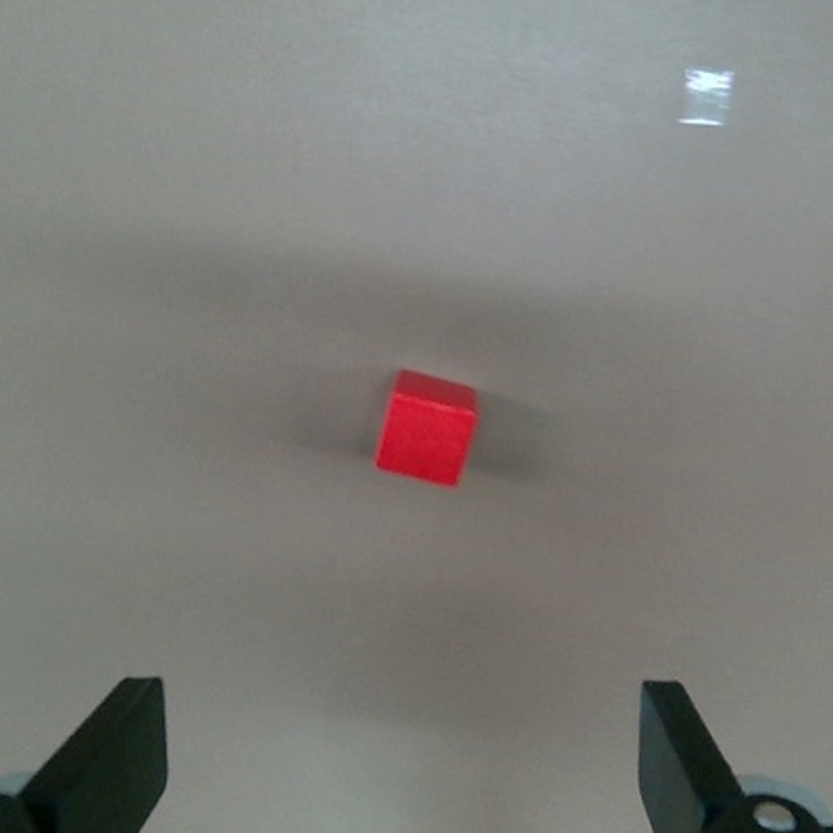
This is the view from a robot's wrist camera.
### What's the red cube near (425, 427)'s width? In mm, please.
Probably around 52 mm.

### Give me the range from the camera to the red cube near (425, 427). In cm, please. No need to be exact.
Approximately 46 cm.

